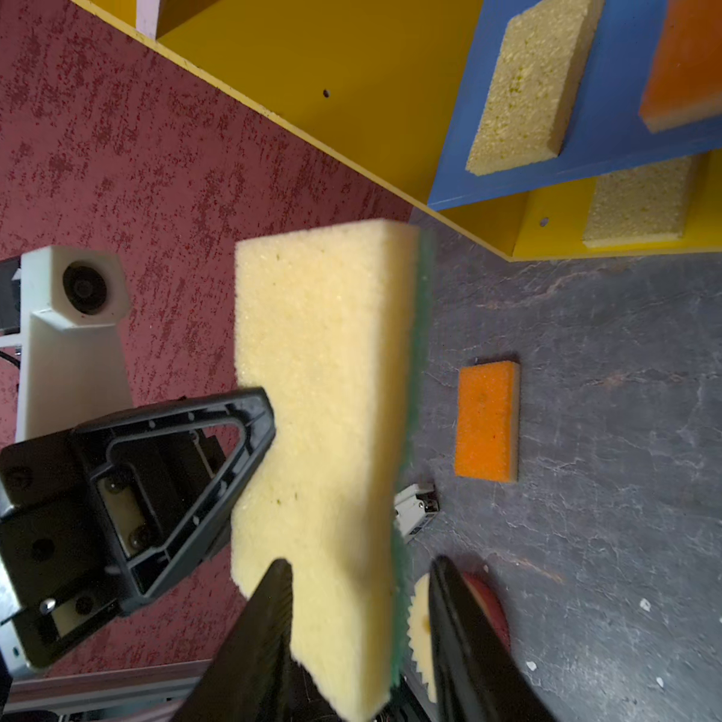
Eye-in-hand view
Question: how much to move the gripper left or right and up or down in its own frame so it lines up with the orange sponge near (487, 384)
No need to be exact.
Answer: 144mm right, then 138mm down

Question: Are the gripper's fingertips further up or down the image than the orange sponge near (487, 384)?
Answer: down

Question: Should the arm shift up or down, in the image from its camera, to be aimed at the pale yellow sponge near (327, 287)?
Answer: up

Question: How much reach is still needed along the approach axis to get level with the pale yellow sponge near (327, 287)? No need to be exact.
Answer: 39mm

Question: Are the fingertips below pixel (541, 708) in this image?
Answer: no

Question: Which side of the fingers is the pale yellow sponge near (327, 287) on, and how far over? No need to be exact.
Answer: 8mm left

